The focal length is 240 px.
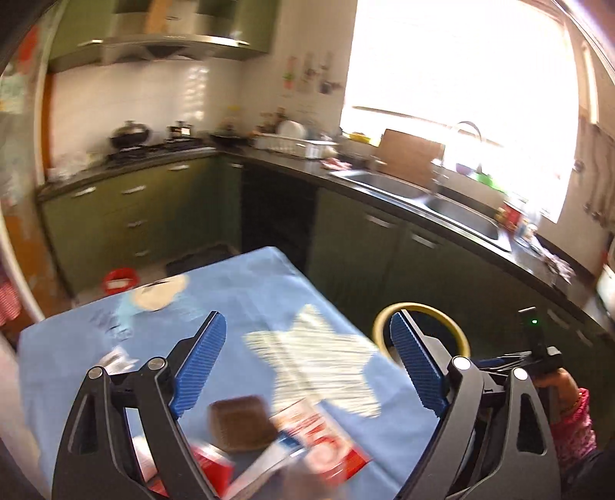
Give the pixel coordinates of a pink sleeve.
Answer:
(577, 431)

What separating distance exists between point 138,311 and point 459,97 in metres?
1.58

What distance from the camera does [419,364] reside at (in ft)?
0.27

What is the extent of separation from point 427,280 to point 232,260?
676mm

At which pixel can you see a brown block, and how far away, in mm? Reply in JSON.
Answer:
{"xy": [240, 425], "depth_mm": 216}

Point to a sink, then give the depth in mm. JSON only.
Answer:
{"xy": [434, 200], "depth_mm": 966}

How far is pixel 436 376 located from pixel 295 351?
0.30 metres

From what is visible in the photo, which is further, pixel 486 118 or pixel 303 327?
pixel 486 118

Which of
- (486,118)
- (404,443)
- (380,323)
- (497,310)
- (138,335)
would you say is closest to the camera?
(404,443)

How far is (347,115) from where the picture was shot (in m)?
1.35

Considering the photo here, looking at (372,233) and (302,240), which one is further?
(302,240)

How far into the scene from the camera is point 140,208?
119.0cm

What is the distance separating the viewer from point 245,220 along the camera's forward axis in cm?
148.5

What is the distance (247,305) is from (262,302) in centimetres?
2.9

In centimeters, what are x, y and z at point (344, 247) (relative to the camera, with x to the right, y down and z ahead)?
(17.1, -2.6, 100.2)

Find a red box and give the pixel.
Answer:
(213, 467)

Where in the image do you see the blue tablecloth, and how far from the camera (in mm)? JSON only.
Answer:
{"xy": [250, 277], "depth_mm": 467}

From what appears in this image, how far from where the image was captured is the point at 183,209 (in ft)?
4.70

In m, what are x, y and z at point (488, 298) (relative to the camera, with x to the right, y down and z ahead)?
(0.627, 0.151, 0.620)

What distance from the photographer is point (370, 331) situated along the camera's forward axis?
3.457ft

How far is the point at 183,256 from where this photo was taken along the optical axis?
1.59 metres

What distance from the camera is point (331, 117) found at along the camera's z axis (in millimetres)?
1404
